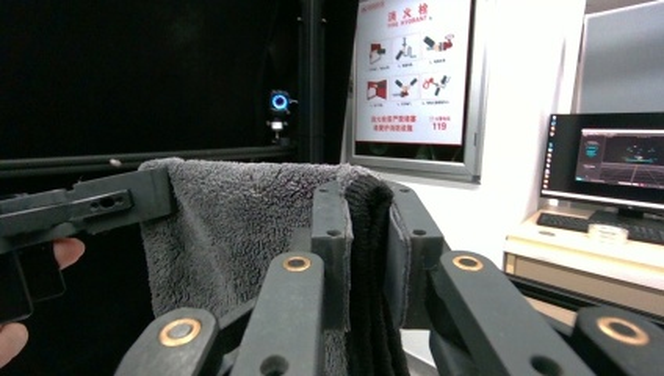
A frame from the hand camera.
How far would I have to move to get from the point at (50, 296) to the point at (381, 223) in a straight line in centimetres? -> It comes to 17.8 centimetres.
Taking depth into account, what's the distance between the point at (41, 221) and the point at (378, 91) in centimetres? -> Straight line: 141.1 centimetres.
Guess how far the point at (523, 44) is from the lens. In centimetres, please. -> Roughly 122.1 centimetres from the viewpoint.
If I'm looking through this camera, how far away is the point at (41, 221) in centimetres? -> Somewhere near 13.8 centimetres.
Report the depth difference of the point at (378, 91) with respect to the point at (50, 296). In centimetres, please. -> Around 127.6 centimetres deeper.
